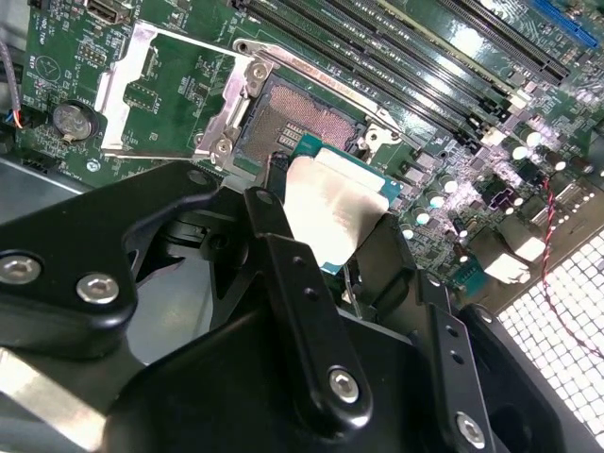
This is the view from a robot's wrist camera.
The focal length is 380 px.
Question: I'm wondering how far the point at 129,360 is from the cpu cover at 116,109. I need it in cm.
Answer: 12.5

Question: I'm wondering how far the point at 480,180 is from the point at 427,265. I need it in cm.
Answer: 7.1

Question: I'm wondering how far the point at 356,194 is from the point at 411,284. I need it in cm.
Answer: 4.3

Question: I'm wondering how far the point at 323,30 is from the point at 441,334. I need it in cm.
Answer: 15.0

